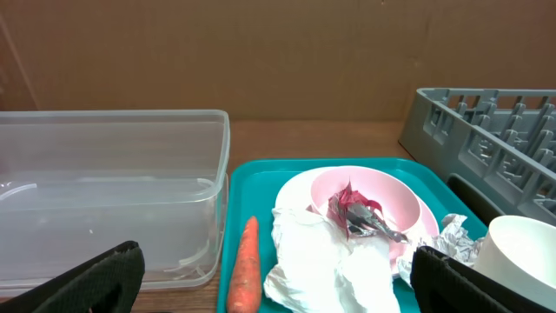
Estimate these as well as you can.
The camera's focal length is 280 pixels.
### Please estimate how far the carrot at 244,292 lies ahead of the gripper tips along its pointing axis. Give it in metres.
Roughly 0.087 meters.

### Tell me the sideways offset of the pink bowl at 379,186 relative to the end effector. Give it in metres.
Around 0.130 meters to the right.

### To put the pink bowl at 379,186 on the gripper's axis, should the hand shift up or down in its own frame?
For pointing at the pink bowl at 379,186, the required vertical shift in gripper coordinates is down.

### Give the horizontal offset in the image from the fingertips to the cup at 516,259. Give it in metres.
For the cup at 516,259: 0.182 meters to the right.

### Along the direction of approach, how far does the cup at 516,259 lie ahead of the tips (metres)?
The cup at 516,259: 0.087 meters.

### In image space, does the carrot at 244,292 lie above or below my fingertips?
The carrot at 244,292 appears below the fingertips in the picture.

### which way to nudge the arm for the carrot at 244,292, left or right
Hmm, left.

